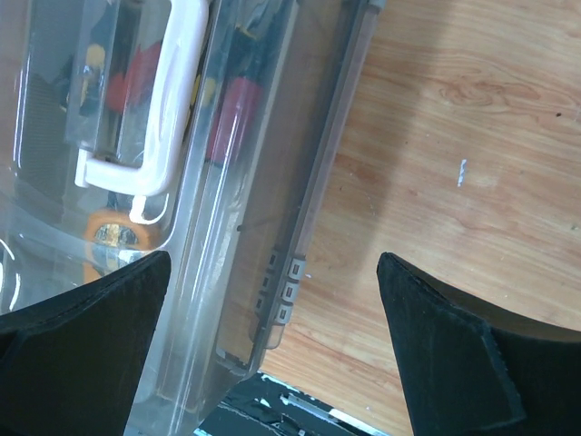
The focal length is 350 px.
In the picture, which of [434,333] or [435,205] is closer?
[434,333]

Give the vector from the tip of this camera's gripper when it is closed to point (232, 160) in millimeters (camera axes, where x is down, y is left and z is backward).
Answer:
(-48, 22, -33)

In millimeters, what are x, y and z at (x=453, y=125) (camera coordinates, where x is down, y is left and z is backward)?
(-84, -156, -330)

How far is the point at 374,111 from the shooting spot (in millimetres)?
344

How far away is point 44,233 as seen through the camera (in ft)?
0.818

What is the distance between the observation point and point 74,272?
25.4cm

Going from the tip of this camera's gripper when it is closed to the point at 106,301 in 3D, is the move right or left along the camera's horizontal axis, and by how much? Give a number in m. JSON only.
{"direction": "left", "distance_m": 0.045}

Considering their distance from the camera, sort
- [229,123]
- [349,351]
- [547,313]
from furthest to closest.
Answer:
[349,351] > [547,313] > [229,123]

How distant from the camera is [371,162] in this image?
0.352 m

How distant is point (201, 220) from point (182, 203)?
0.044 feet

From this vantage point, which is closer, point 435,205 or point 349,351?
point 435,205

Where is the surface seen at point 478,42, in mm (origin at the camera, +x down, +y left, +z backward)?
(-156, -172, -314)

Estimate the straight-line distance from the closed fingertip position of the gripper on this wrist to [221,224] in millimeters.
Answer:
52

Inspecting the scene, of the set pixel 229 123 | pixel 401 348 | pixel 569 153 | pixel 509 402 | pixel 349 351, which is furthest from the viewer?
pixel 349 351

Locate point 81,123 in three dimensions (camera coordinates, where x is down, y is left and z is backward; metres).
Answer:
(-0.050, 0.113, -0.192)

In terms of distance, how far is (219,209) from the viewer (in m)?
0.187

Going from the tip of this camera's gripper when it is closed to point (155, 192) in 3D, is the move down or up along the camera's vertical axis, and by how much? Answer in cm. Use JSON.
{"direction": "up", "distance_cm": 3.2}

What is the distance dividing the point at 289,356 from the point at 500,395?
1.218ft

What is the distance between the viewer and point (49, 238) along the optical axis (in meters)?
0.250

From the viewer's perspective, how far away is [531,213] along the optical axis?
1.062ft

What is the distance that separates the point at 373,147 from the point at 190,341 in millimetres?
247

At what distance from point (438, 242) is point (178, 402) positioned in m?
0.270

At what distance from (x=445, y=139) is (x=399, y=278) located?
256 mm

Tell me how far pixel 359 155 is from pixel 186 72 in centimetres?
22.2

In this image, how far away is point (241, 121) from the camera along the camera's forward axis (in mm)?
180

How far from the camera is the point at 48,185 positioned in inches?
9.29

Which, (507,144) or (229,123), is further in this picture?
(507,144)
